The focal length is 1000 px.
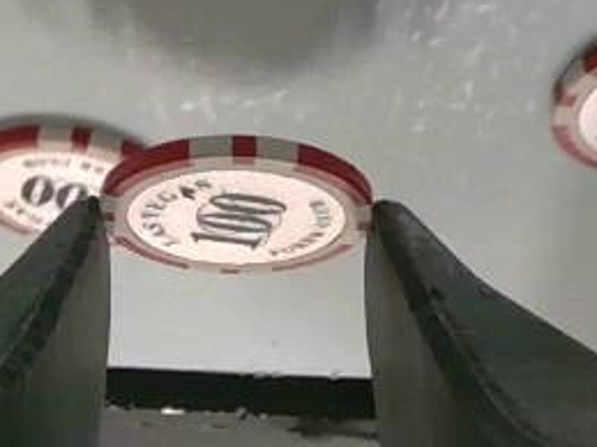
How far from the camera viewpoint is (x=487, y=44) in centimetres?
14.6

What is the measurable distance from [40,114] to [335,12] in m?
0.056

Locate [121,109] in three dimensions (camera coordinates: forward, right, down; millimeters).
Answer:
(162, -30, -19)

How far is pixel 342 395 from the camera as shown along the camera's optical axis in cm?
28.2

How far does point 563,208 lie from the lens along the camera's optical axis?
0.188 metres

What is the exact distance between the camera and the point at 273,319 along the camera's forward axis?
238 mm

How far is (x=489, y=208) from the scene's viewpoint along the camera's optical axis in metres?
0.188

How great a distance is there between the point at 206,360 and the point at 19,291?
161 millimetres

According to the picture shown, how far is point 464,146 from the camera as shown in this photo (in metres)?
0.169

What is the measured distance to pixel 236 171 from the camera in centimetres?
13.0

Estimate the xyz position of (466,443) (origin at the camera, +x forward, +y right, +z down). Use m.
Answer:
(0.074, 0.012, 0.015)

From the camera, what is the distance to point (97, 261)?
12.0cm

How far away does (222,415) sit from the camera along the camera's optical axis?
0.970ft

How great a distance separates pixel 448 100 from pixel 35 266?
0.074 meters

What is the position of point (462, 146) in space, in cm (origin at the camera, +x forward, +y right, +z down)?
(16.9, 2.7, -1.3)
